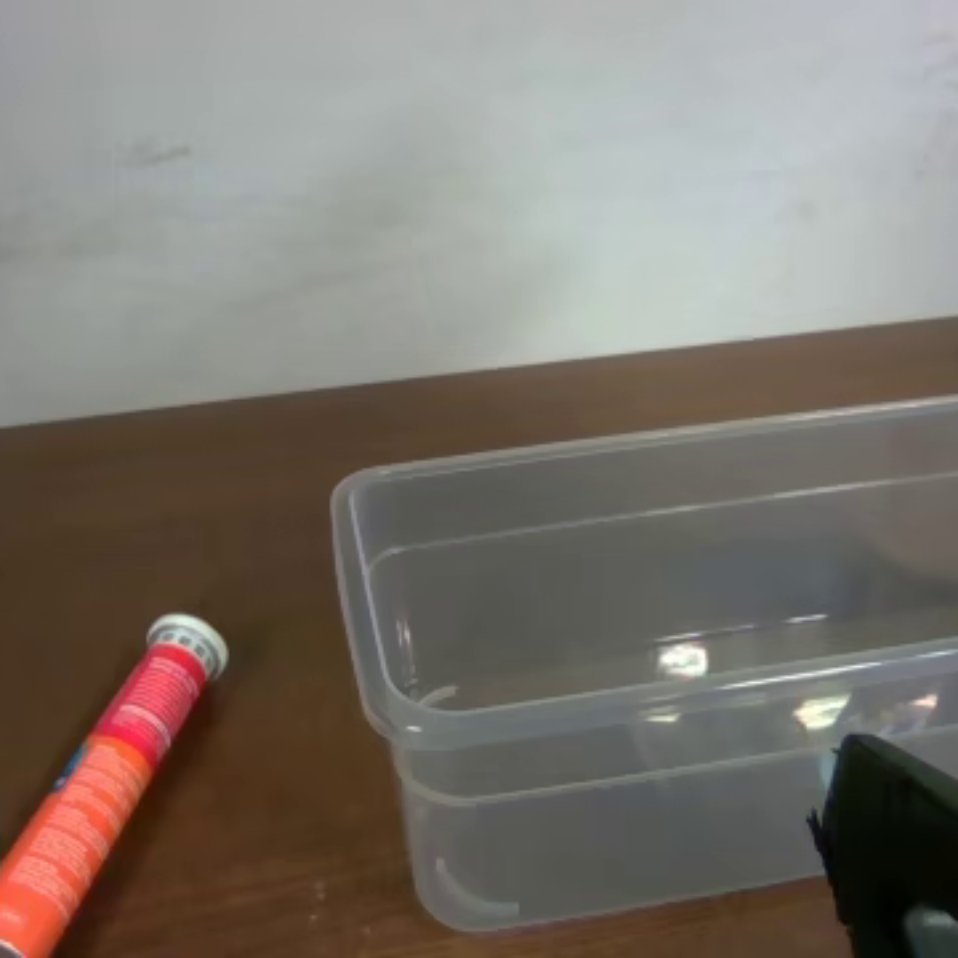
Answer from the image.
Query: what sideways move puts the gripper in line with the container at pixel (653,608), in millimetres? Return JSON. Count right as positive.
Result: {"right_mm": 99}
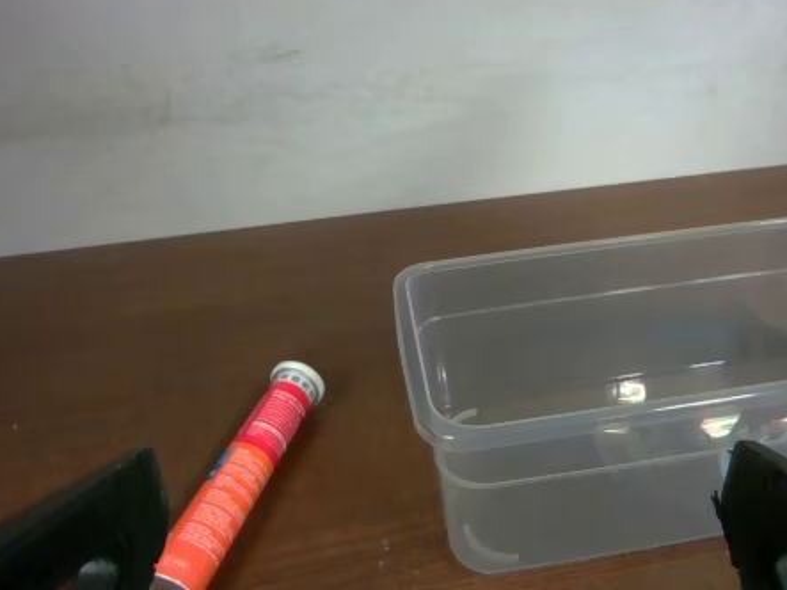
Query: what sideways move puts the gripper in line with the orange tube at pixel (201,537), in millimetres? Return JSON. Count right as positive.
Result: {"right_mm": -112}
